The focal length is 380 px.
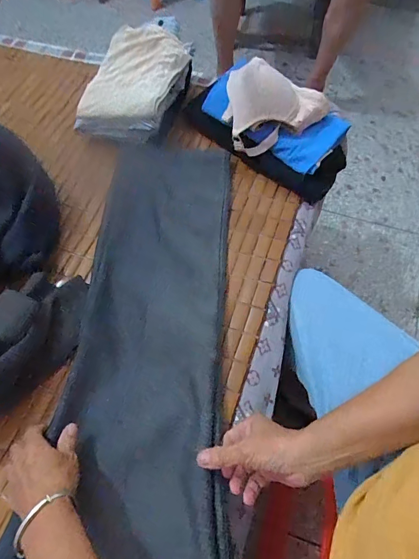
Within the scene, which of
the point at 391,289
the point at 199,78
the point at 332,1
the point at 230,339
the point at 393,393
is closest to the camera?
the point at 393,393

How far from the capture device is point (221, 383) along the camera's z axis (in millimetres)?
504

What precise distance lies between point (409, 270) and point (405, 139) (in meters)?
0.529

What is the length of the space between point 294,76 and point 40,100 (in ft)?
4.427

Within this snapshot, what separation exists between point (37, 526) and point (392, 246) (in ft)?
3.677

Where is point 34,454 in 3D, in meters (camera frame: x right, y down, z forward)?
(-0.186, 0.185, 0.401)

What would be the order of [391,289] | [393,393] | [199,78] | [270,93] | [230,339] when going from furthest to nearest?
1. [391,289]
2. [199,78]
3. [270,93]
4. [230,339]
5. [393,393]

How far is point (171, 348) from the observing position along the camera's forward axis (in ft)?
1.765

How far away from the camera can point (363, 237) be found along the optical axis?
1.162 metres

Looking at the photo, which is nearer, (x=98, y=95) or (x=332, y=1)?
(x=98, y=95)

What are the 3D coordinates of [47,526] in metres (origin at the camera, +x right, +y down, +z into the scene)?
(-0.137, 0.208, 0.319)

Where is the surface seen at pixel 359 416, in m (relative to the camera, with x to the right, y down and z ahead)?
(0.148, 0.135, 0.373)

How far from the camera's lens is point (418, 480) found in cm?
27.6

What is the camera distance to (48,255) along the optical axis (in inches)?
23.67

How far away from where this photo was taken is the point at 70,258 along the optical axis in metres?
0.610

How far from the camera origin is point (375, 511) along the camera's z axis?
1.029 ft

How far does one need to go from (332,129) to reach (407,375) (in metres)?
0.471

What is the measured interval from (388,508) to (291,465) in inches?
3.71

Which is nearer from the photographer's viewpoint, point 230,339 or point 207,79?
point 230,339

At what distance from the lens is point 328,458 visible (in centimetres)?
36.7

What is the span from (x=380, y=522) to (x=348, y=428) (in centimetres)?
8.6

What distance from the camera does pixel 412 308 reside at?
1.029 meters
